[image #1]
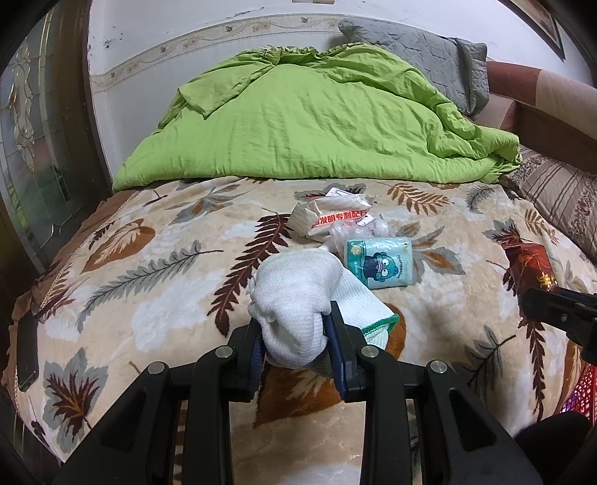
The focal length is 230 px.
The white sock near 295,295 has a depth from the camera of 3.4 in.
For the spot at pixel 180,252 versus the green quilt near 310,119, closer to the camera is the spot at pixel 180,252.
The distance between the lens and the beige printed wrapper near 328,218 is 11.5 in.
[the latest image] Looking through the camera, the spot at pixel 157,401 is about 1.9 in away.
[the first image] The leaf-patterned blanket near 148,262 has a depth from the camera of 11.6 in.
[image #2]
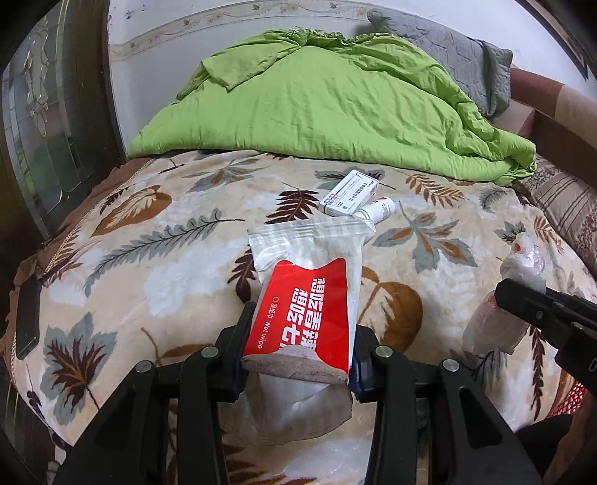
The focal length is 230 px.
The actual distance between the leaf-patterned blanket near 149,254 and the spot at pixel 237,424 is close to 9.1 in.
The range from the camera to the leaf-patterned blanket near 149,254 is 10.0 in.
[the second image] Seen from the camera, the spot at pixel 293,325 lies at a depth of 3.5 in.
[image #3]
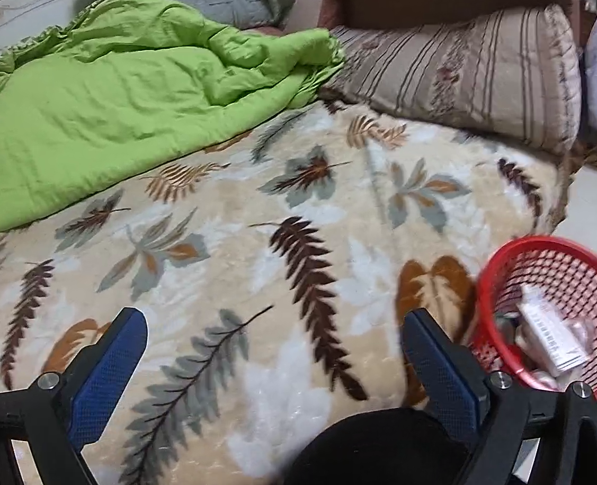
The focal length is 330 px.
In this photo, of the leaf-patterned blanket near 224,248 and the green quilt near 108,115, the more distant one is the green quilt.
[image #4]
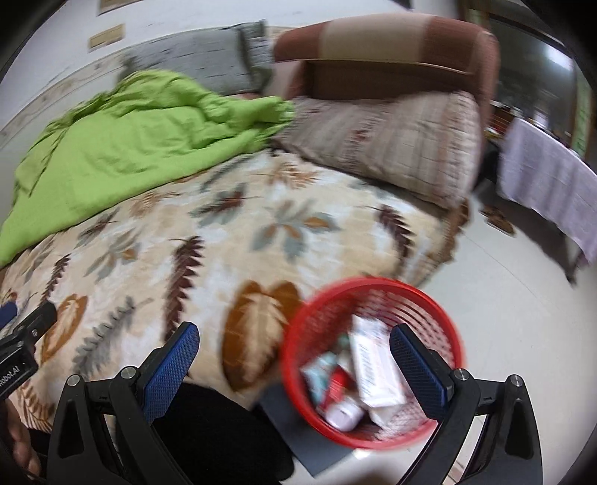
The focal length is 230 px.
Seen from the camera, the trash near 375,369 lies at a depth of 9.6 in.
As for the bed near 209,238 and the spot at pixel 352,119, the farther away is the spot at pixel 352,119.
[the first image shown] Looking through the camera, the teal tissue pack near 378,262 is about 9.2 in away.
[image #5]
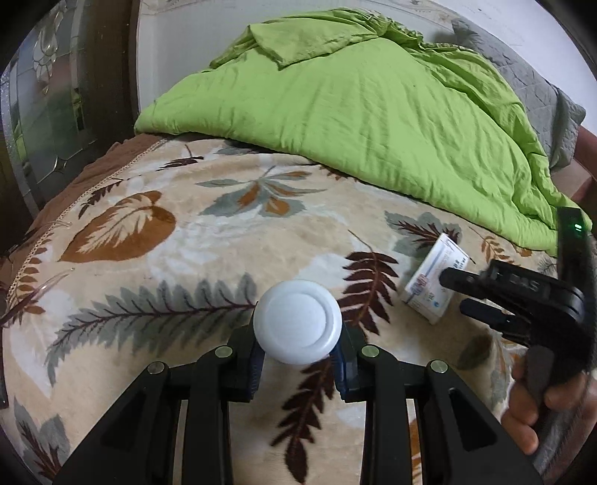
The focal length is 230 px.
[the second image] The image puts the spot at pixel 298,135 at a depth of 19.2 in.
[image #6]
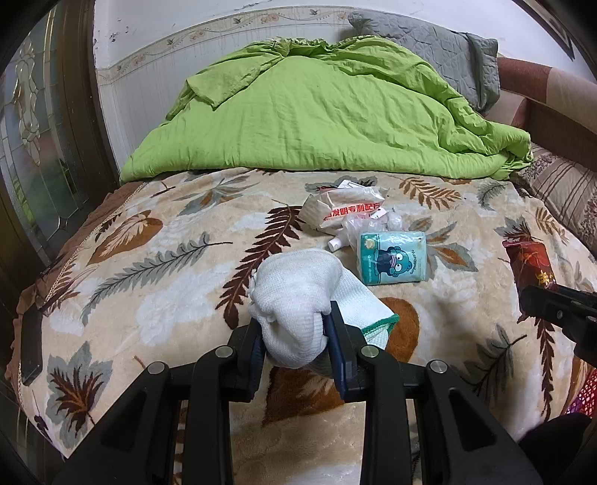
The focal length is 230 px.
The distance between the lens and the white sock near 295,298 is 3.3 in.
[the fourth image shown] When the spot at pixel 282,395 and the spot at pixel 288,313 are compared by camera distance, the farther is the spot at pixel 282,395.
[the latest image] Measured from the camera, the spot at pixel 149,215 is 14.3 in away.
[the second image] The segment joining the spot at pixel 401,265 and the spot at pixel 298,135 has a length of 15.1 in.
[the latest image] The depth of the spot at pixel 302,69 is 20.6 in.
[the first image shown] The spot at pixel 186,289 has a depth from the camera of 9.7 in.
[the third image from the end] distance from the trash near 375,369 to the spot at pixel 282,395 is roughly 6.9 in
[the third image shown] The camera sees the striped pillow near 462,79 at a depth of 20.7 in.
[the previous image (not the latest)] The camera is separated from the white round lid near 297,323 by 2.8 in.
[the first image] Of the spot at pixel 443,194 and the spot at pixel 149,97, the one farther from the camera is the spot at pixel 149,97.
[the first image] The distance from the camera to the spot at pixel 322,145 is 20.1 in.
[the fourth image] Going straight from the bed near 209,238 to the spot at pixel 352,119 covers 20.6 in.
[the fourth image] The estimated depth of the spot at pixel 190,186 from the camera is 21.4 in.
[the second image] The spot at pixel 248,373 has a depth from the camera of 3.0 in.
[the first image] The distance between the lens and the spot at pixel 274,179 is 20.4 in.
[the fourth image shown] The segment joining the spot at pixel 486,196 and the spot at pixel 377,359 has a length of 73.3 in.
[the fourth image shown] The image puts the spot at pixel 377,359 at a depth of 10.0 in.
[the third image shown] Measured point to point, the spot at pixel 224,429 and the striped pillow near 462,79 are 26.6 in apart.
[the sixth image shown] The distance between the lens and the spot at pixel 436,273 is 9.4 in.
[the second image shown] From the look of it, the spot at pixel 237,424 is 4.8 in from the camera.
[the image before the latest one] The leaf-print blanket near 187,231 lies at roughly 9.0 in from the camera.
